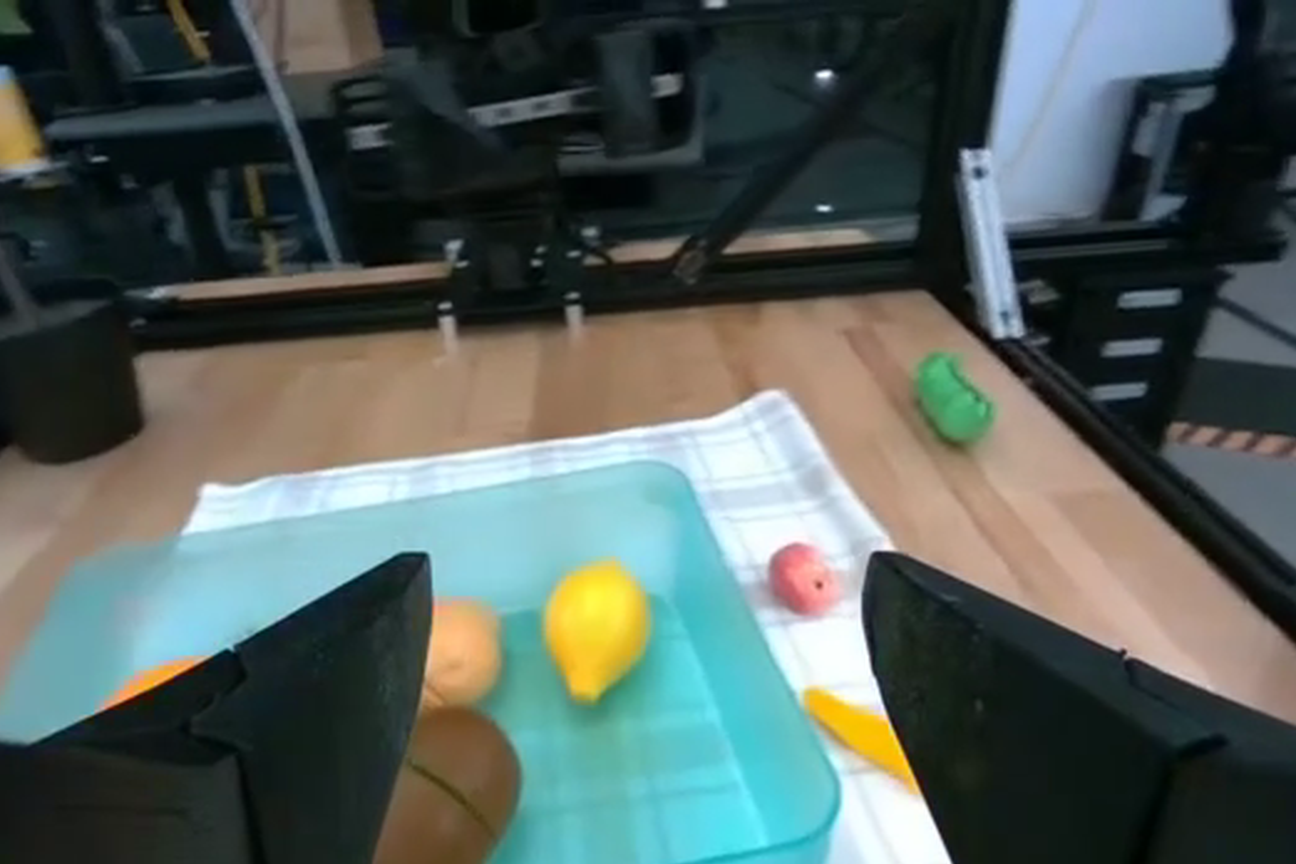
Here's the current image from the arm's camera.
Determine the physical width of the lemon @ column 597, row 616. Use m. Roughly 0.044 m
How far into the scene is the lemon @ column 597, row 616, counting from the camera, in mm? Roughly 321 mm
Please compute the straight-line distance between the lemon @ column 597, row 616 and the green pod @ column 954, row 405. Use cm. Roughly 27.5 cm
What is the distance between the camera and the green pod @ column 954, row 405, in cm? Roughly 46.8 cm
